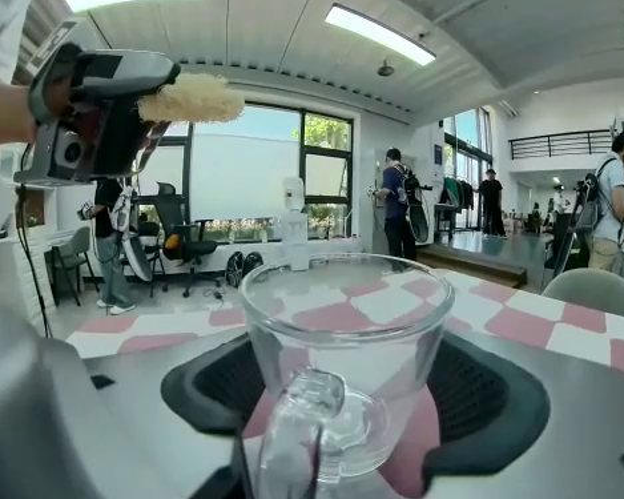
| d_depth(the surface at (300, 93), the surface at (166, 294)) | 0.4 metres |
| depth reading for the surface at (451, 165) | 4.0 metres |
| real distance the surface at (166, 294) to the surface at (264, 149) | 2.4 metres |
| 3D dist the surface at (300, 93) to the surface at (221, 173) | 1.7 metres |
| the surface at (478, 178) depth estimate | 4.4 metres |
